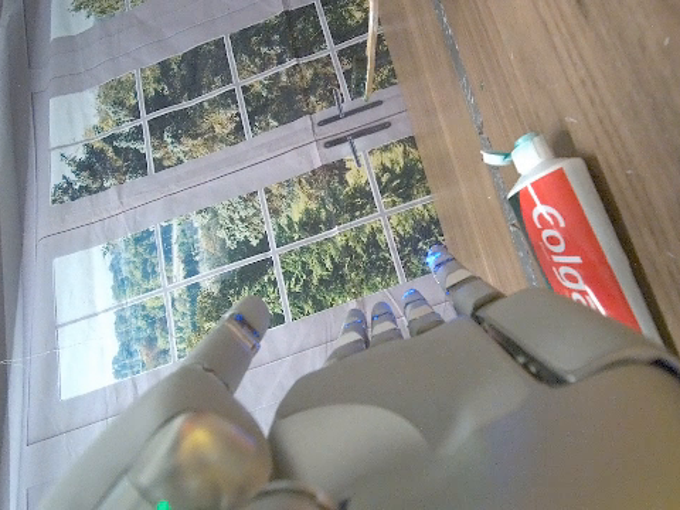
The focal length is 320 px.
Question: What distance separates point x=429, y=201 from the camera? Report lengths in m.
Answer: Roughly 0.536 m.

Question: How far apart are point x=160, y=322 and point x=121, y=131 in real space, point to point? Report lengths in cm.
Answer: Roughly 37.6 cm.

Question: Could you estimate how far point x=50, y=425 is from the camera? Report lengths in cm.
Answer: Roughly 55.8 cm.

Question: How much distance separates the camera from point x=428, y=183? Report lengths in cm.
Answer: Roughly 53.6 cm.

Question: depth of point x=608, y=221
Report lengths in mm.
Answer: Roughly 134 mm.

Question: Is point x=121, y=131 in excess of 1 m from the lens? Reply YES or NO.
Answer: NO.

